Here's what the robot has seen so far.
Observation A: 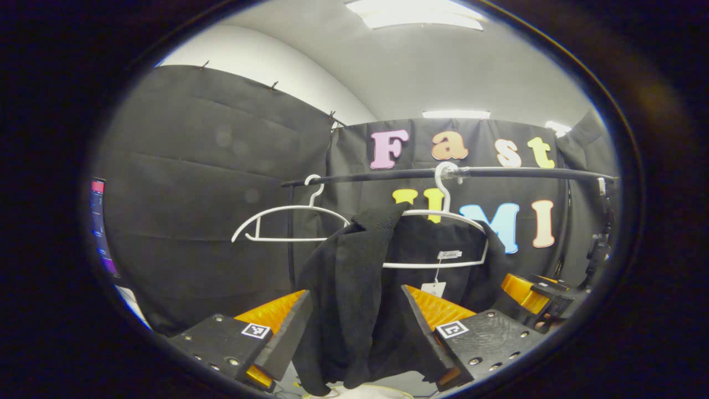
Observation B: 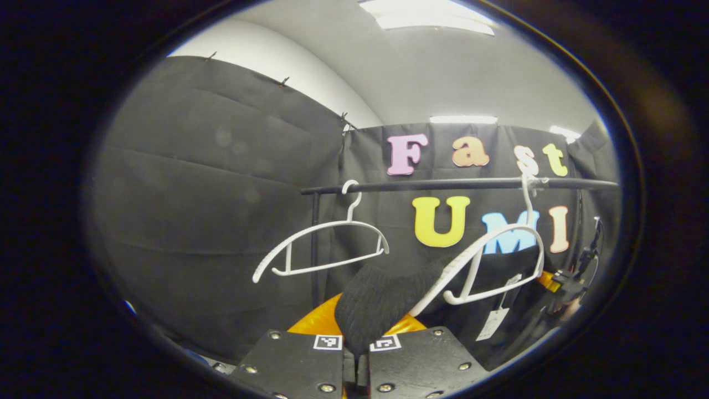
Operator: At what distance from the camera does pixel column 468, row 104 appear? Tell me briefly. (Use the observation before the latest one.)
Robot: About 7.3 feet.
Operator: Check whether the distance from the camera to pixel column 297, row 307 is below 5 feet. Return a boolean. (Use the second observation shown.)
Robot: true
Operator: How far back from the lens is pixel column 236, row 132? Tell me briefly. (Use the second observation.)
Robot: Close to 2.2 feet.
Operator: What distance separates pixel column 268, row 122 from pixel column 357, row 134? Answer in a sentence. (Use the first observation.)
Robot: They're about 2.4 feet apart.
